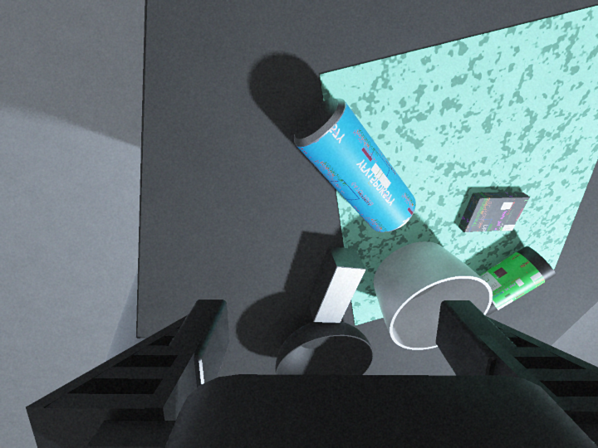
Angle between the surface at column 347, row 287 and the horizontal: 0 degrees
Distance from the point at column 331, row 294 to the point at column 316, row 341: 139 mm
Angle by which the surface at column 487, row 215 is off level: 0 degrees
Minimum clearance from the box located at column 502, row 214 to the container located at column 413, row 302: 29 mm
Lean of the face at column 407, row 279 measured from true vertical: 6 degrees
